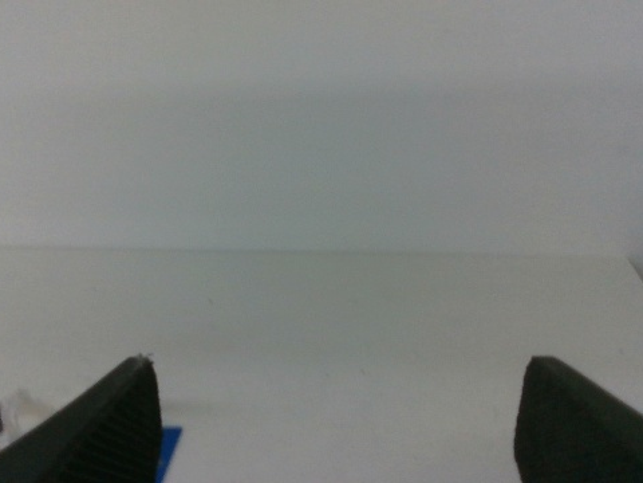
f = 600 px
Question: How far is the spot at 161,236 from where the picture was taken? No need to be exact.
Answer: Roughly 67 centimeters.

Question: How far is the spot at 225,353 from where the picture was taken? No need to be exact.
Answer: Roughly 49 centimeters.

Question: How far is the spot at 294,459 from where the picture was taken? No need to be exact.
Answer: Roughly 39 centimeters.

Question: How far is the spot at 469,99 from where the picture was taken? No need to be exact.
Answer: Roughly 56 centimeters.

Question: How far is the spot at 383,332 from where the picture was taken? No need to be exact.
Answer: Roughly 51 centimeters.

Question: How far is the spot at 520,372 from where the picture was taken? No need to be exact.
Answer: Roughly 46 centimeters.

